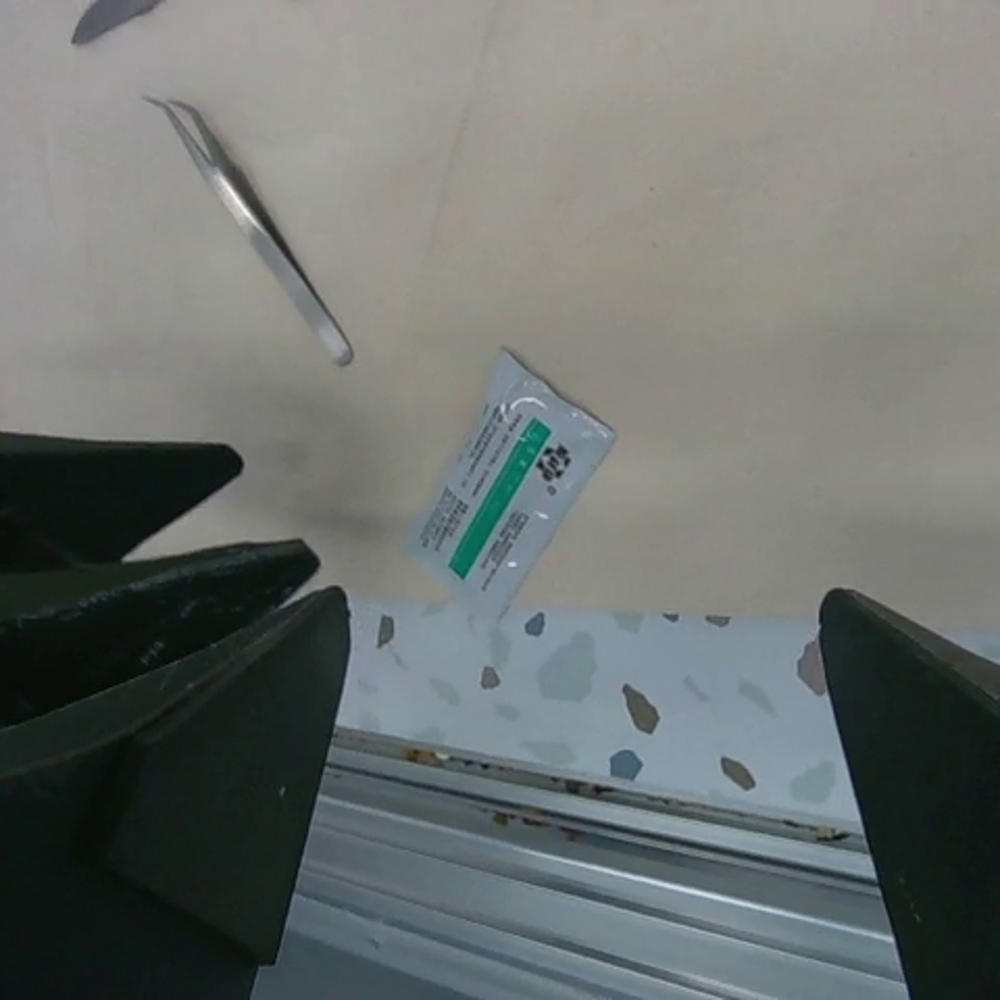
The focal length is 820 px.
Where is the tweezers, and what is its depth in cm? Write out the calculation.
Pixel: (253, 219)
Edge pixels: (169, 101), (353, 359)
Apparent size = sqrt((353 - 169)**2 + (359 - 101)**2) = 317 px
True size ~ 12.0 cm
Distance = focal length * true size / apparent size = 820 * 12.0 / 317 = 31.0 cm
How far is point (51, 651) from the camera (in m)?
0.192
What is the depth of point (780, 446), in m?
0.233
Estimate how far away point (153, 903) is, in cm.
8.3
